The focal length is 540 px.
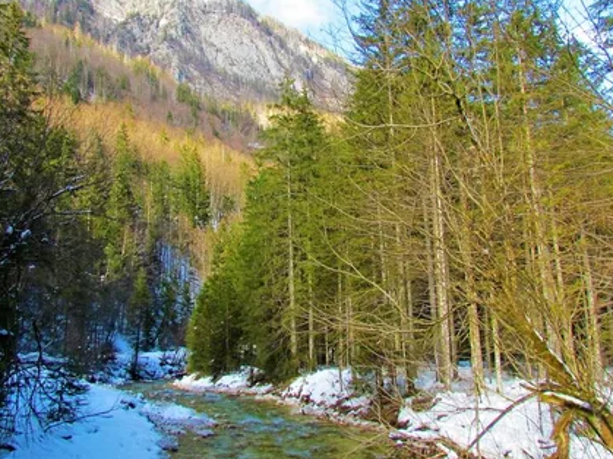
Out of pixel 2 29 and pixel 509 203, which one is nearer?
pixel 509 203

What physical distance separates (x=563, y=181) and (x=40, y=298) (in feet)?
33.5

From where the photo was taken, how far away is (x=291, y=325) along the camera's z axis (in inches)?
769

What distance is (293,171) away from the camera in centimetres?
2414

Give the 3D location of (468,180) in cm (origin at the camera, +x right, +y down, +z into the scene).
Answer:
(96, -30, 329)

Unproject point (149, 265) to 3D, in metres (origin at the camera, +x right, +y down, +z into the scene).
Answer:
(-15.79, 3.58, 54.02)

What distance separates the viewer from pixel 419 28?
3531mm

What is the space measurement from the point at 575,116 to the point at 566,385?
7.62 ft

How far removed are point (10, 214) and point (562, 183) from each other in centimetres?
760

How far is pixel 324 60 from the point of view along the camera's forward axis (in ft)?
14.1

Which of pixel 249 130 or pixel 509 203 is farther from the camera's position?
pixel 249 130

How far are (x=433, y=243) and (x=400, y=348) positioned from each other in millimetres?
2289

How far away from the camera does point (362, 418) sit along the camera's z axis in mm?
15856

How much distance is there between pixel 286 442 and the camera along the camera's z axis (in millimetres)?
13748

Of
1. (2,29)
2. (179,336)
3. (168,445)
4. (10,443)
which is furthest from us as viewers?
(179,336)

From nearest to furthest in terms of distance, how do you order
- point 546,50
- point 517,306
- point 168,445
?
point 517,306 → point 546,50 → point 168,445

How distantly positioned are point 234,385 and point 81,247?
1757 cm

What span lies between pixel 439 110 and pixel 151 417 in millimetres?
16138

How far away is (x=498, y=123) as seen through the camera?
3247mm

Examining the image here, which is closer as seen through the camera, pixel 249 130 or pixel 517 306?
pixel 517 306

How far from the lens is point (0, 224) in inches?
329

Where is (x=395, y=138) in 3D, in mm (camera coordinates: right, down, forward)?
(683, -709, 4202)

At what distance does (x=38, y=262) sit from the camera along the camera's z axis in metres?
8.71
